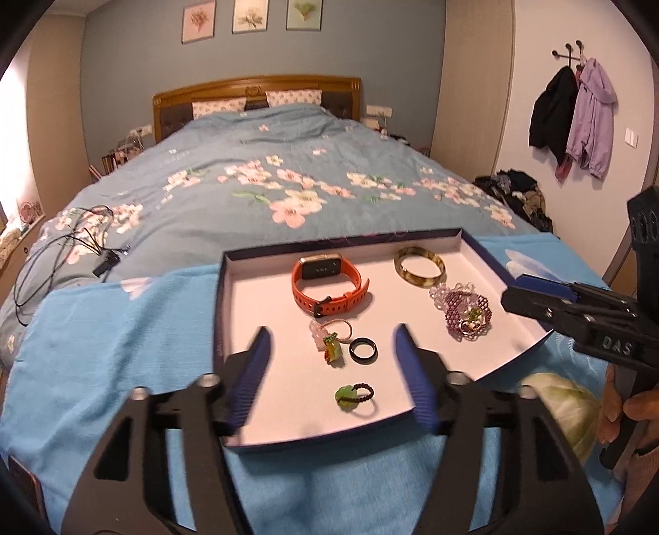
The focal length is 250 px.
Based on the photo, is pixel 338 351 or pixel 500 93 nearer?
pixel 338 351

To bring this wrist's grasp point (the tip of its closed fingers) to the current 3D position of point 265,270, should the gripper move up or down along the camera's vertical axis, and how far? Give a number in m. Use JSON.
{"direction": "up", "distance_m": 0.029}

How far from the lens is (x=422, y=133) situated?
224.1cm

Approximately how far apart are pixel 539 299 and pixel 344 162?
929 millimetres

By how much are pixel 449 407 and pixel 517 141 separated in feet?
6.653

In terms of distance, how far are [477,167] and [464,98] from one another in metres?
0.667

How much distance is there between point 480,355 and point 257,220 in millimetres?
407

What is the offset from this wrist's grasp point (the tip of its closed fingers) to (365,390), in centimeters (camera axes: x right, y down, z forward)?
(2.5, 5.6, 3.8)

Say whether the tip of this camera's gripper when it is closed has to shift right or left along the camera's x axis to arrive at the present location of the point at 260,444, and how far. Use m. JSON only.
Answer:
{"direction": "left", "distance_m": 0.038}

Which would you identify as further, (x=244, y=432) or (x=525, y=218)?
(x=525, y=218)

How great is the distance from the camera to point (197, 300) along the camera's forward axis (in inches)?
8.78

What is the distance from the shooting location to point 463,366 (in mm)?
182

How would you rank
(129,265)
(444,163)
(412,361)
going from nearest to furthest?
(412,361)
(129,265)
(444,163)

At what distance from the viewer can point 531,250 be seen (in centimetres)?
34.1

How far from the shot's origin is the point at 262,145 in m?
1.008

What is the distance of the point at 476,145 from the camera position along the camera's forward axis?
67.57 inches

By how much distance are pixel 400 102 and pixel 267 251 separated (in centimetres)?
242.6

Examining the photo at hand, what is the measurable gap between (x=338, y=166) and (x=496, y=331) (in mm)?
816

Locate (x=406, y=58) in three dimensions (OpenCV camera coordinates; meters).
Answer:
(0.683, -1.919, 1.694)

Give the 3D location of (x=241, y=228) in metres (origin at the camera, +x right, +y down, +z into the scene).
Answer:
(-0.162, -0.066, 0.430)

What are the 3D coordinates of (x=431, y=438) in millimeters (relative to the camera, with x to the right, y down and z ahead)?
(69, 121, 137)

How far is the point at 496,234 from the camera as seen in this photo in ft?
1.780

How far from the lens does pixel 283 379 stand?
0.171m

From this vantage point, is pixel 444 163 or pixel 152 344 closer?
pixel 152 344

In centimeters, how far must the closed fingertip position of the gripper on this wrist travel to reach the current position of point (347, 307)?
9.4

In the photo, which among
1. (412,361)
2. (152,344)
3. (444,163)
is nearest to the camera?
(412,361)

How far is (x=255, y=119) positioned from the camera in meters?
1.500
